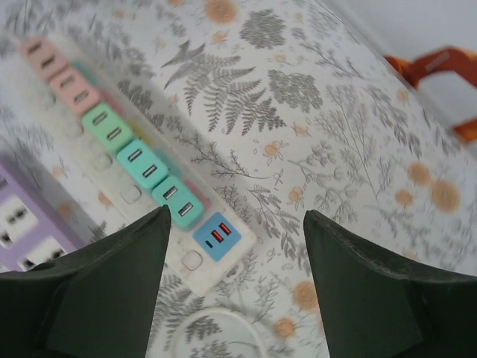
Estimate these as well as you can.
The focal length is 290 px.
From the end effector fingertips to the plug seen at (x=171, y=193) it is 0.100 m.
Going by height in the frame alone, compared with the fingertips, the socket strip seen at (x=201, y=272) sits lower.
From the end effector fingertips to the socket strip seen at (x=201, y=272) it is 0.137 m.
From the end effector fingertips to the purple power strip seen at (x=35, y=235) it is 0.207 m.
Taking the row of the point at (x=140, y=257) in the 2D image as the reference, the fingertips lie above it.
